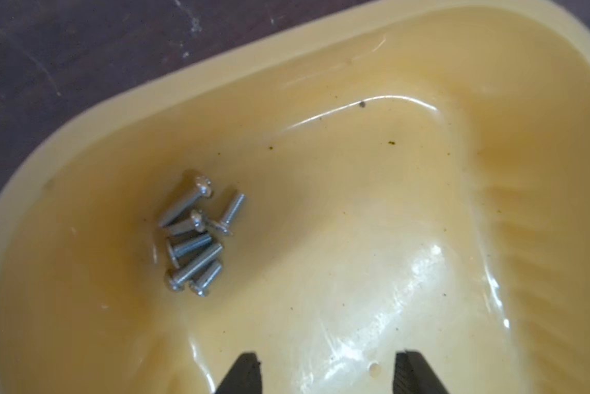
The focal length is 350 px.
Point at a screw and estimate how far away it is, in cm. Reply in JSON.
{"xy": [201, 188], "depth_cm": 13.3}
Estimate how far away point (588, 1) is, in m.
0.157
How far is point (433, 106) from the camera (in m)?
0.148
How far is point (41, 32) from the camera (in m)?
0.124
